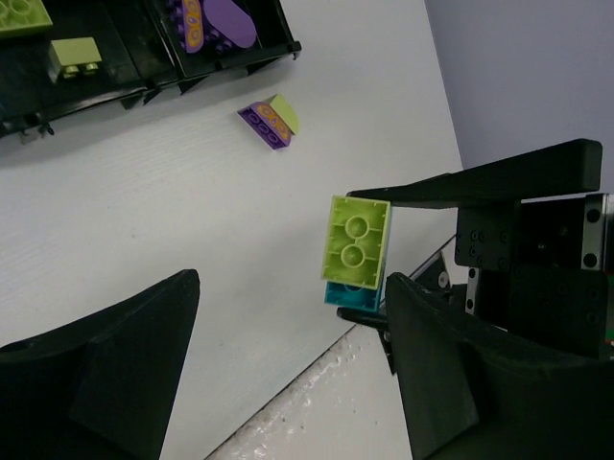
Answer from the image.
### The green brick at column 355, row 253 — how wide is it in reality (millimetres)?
32 millimetres

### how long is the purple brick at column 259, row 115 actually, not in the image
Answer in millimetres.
61 millimetres

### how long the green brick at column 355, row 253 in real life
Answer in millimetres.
47 millimetres

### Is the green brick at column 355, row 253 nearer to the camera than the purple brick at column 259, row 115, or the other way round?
the green brick

